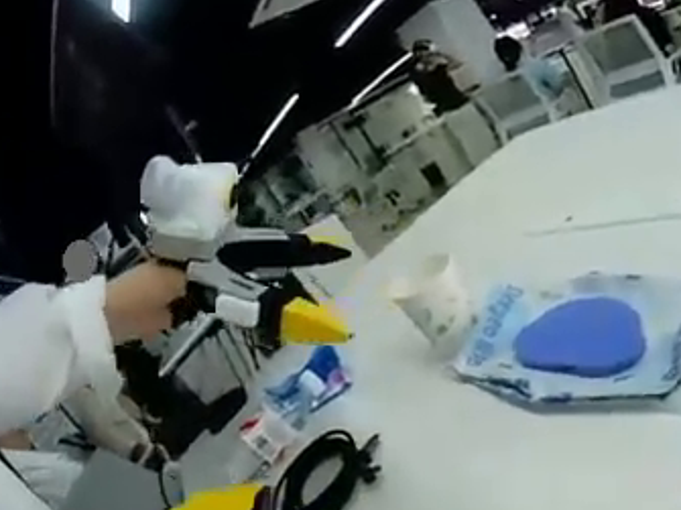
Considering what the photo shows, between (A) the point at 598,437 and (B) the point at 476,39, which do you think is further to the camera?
(B) the point at 476,39

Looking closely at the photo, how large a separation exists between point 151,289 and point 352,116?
18.009 feet

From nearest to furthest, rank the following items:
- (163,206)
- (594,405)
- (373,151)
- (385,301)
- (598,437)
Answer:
(598,437)
(594,405)
(163,206)
(385,301)
(373,151)

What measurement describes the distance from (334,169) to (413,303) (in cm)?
533.7

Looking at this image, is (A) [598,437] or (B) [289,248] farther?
(B) [289,248]

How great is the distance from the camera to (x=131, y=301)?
321 mm

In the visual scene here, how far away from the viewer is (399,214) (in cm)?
503.9

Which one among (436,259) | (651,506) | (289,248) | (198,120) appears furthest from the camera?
(198,120)

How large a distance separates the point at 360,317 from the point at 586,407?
0.461 metres

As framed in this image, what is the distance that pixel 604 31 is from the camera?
1892 mm

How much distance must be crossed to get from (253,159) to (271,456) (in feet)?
17.735

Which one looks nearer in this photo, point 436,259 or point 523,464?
point 523,464

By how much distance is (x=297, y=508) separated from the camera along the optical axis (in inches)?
13.20

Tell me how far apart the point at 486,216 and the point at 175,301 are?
53.0cm

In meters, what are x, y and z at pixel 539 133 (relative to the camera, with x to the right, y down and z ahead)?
(0.503, -0.335, 1.012)

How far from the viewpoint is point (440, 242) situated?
73.3cm

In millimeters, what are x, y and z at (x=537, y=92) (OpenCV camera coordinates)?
(1276, -1165, 2590)

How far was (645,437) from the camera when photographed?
176mm

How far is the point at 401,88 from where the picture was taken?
17.598 feet

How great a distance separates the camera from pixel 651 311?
24.0cm

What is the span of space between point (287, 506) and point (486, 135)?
3.731m

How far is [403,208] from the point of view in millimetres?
5030

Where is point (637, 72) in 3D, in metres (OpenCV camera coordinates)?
(1.598, -1.136, 1.881)
